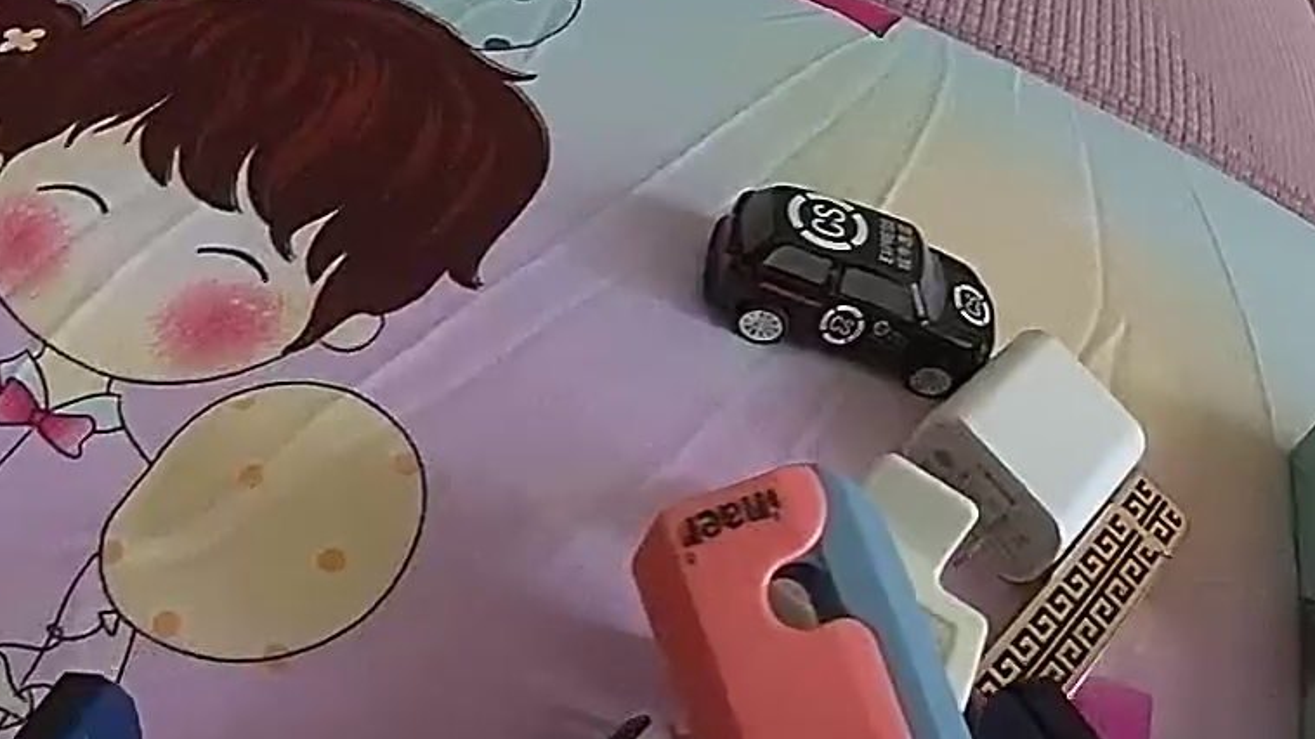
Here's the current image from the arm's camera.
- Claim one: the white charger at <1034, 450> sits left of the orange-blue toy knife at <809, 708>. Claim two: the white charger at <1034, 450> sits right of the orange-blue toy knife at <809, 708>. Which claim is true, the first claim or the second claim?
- the second claim
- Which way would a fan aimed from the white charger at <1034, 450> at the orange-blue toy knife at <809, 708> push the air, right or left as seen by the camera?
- left
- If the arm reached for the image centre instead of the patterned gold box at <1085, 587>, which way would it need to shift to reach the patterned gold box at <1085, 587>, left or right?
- right
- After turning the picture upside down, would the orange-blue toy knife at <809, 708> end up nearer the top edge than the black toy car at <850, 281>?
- yes
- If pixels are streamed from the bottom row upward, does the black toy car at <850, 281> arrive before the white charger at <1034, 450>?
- no
